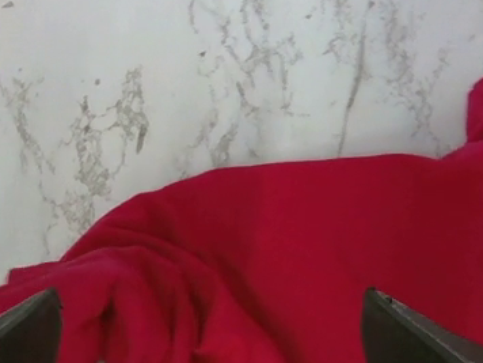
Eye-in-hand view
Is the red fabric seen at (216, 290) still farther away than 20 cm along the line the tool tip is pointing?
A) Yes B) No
B
